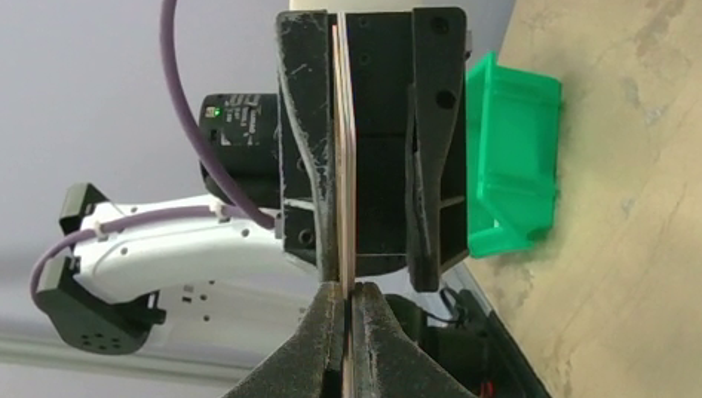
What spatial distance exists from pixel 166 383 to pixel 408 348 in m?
0.953

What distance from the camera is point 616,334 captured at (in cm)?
48.2

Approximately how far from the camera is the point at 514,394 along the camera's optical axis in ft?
1.960

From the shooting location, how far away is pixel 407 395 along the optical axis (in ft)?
0.263

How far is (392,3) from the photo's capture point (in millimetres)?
282

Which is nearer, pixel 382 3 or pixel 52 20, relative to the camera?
pixel 382 3

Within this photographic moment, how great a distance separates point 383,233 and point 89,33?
628 millimetres

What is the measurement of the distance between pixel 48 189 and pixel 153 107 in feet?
0.577

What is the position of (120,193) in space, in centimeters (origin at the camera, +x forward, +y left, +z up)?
(84.3, 30.0, 0.6)

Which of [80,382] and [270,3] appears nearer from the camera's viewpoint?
[270,3]

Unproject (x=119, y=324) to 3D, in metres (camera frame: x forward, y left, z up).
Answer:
(0.496, 0.179, -0.097)

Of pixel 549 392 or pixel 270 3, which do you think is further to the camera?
pixel 270 3

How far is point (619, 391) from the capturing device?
0.465 meters

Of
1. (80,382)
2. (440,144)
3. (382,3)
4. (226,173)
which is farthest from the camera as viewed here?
(80,382)

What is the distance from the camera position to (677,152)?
45.2 cm

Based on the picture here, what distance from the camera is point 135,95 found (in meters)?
0.801

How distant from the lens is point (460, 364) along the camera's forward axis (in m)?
0.633

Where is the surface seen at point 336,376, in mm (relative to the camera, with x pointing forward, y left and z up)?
(89, 2, -25)

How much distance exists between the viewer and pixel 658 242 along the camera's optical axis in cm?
45.6

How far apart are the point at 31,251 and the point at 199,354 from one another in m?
0.262

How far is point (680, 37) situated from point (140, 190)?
64.7cm

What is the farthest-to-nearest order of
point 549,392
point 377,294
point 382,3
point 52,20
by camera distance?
1. point 52,20
2. point 549,392
3. point 382,3
4. point 377,294

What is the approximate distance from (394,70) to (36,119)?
0.667 meters
